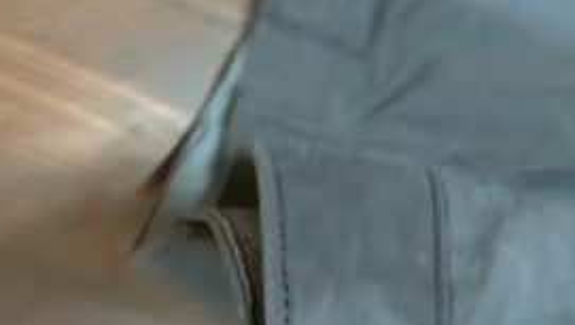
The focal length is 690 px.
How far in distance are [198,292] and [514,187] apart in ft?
0.497

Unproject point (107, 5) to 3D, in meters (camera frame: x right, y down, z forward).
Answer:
(-0.070, -0.061, 0.264)

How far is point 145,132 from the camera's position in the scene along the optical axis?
0.266 metres

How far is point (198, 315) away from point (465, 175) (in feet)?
0.434

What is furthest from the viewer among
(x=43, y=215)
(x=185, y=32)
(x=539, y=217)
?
(x=539, y=217)

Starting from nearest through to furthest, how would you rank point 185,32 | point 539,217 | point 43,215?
1. point 43,215
2. point 185,32
3. point 539,217

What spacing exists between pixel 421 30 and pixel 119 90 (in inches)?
5.31

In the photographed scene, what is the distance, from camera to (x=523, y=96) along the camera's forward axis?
1.064 feet

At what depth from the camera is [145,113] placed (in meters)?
0.266

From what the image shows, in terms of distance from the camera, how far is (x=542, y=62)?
329 mm

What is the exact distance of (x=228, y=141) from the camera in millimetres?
274

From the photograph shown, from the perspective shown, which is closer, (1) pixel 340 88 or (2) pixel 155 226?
(2) pixel 155 226

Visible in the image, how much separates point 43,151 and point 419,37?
0.545 feet

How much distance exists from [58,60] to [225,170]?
7.6cm

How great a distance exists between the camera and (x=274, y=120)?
28.0 centimetres

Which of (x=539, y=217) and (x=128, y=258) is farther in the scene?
(x=539, y=217)

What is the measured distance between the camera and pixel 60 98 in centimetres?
25.6

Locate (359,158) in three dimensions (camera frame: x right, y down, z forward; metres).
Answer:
(0.030, -0.002, 0.293)

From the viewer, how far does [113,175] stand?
26.1 centimetres

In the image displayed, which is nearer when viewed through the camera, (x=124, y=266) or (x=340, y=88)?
(x=124, y=266)

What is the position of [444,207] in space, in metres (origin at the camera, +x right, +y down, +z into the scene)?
(0.067, 0.019, 0.298)

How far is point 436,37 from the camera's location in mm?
310
